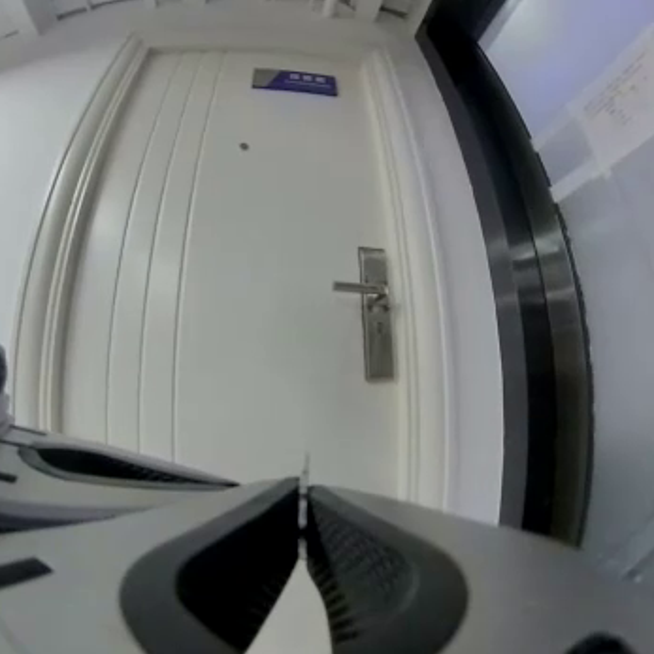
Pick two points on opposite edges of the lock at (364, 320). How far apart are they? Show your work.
True size ≈ 32.1 cm
Opposite edges: (358, 249), (370, 381)
Size in the image = √((370 − 358)² + (381 − 249)²) = 133 px
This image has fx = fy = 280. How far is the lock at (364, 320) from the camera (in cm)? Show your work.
Distance = focal length × true size ÷ size in the image = 280 × 32.1 ÷ 133 = 67.6 cm
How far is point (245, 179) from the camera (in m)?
0.671
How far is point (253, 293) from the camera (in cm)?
63.1
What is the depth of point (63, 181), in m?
0.547
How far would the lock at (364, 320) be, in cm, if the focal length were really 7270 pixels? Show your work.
Distance = focal length × true size ÷ size in the image = 7270 × 32.1 ÷ 133 = 1754.6 cm
